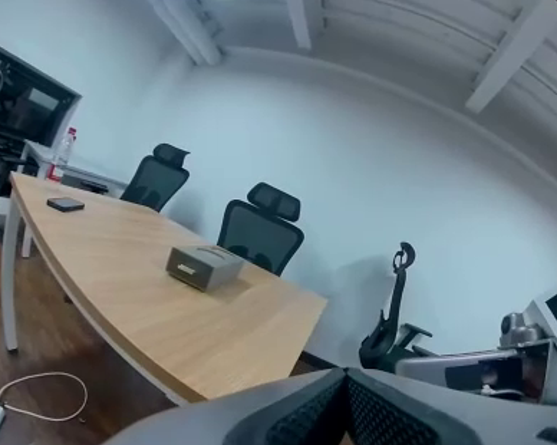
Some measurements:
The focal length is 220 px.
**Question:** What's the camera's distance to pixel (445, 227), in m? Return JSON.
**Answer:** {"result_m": 1.5}

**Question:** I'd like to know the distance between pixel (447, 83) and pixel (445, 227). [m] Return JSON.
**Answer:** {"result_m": 1.4}

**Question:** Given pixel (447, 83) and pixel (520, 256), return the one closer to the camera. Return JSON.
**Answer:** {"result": "pixel (520, 256)"}

